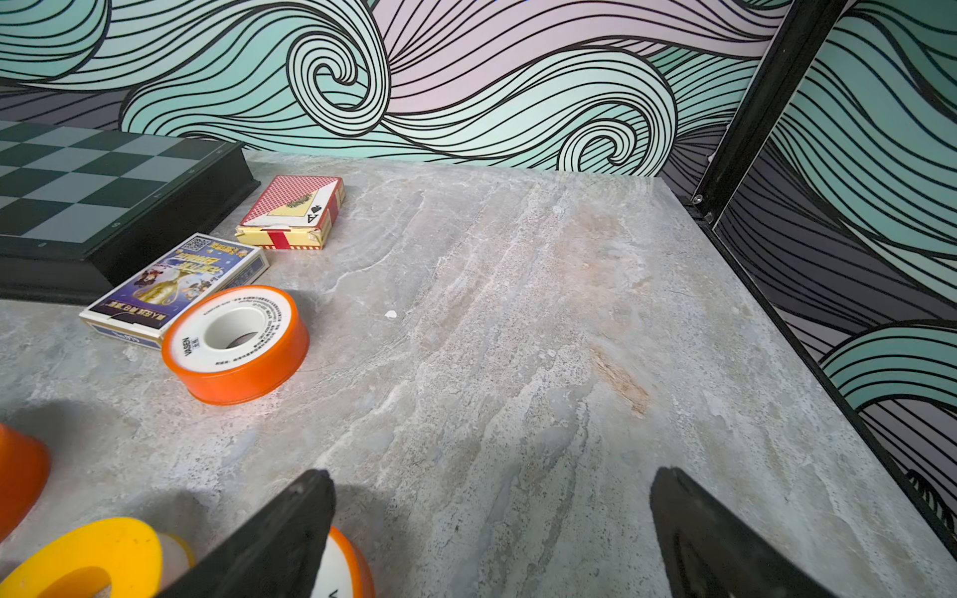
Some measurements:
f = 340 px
For the tool to point directly at the sealing tape near 114,553, does it move up or down in the camera picture?
down
Tell me how far the end effector's fingertips are from the round orange spool near 257,320. Measure in millimetres. Digits only.
195
With respect to the gripper, is the sealing tape near 114,553 located on the left or on the right?
left
Along the gripper's forward direction, how far do the fingertips have left to the sealing tape near 114,553 in millimetres? Digits only.
12
